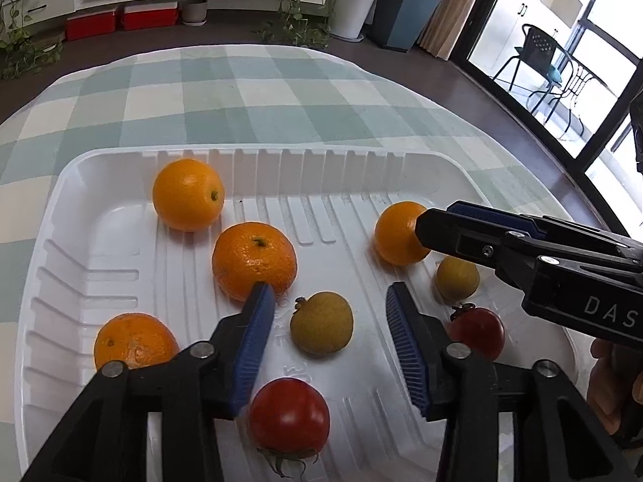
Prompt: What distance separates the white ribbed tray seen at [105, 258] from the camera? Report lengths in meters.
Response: 0.142 meters.

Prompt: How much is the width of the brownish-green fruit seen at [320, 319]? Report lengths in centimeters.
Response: 2.9 centimeters.

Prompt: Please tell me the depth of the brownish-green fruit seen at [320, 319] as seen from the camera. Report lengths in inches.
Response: 5.2 inches.

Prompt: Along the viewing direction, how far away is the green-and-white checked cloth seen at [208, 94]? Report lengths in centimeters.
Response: 26.8 centimeters.

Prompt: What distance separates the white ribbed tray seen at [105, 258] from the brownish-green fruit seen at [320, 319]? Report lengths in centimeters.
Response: 12.5 centimeters.

